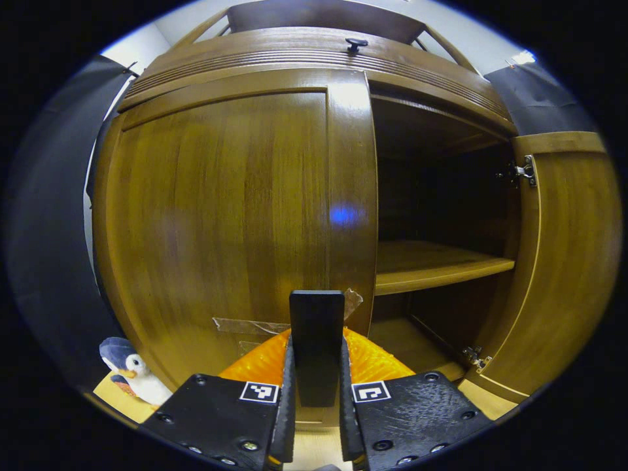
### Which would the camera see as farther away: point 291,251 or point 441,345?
point 441,345

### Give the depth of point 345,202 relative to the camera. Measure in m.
roughly 0.139 m

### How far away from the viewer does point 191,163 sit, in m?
roughly 0.131 m

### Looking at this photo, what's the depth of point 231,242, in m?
roughly 0.142 m

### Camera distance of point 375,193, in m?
roughly 0.137 m

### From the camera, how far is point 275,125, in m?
roughly 0.131 m

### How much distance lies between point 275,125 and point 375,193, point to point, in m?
roughly 0.092 m

